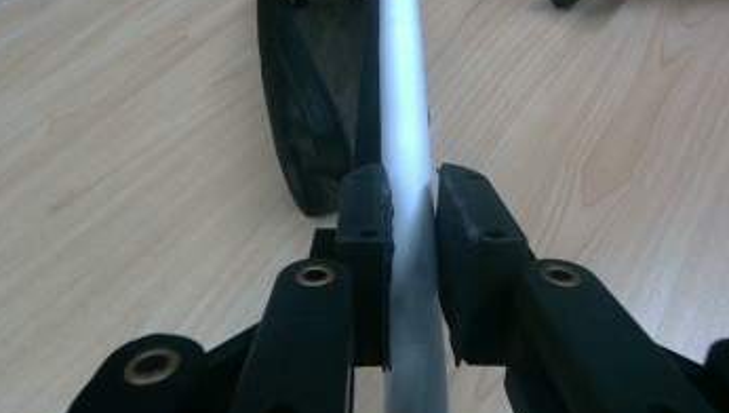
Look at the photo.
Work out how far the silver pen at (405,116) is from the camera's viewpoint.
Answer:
0.120 metres.
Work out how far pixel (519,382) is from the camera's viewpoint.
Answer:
0.076 metres.
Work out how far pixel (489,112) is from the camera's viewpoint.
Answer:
0.263 metres.
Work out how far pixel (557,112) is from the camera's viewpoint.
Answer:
0.260 metres.
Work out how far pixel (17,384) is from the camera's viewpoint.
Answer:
0.193 metres.
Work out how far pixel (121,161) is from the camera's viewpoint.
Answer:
0.259 metres.
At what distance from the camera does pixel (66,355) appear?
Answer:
0.199 metres.
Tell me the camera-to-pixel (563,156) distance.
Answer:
0.242 metres.
